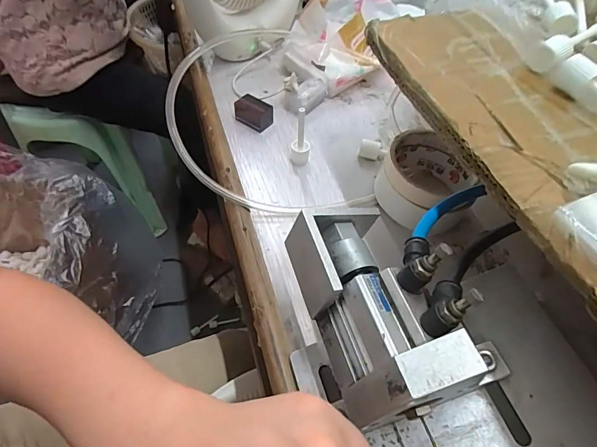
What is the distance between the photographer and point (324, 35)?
47.0 centimetres

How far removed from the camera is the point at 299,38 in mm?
462

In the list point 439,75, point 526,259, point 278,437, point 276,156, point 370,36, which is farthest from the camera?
point 276,156

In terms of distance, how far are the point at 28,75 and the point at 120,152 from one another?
0.273 m

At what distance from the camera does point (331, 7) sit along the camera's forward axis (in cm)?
49.1

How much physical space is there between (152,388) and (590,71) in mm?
296

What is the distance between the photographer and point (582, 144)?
0.214 meters

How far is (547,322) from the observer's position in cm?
23.4

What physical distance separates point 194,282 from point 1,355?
889mm

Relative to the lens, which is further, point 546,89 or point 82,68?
point 82,68

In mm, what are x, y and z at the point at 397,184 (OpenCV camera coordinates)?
(85, -34, 331)

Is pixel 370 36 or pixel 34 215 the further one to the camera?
pixel 34 215

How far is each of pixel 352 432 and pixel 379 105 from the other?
15.06 inches

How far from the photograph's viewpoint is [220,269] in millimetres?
1067

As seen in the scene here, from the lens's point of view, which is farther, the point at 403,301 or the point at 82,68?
the point at 82,68

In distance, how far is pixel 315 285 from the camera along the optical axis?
0.231 metres

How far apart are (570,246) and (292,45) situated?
0.400m

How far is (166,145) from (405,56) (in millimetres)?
1218

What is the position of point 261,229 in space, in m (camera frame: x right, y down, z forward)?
(-0.034, 0.005, 0.352)

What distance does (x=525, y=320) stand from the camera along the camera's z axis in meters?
0.237

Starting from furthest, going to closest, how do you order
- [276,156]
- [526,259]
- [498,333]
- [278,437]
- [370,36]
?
[276,156] → [526,259] → [370,36] → [498,333] → [278,437]

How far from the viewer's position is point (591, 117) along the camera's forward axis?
228 millimetres

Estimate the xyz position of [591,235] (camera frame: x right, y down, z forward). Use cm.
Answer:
(12.1, 0.5, 16.1)
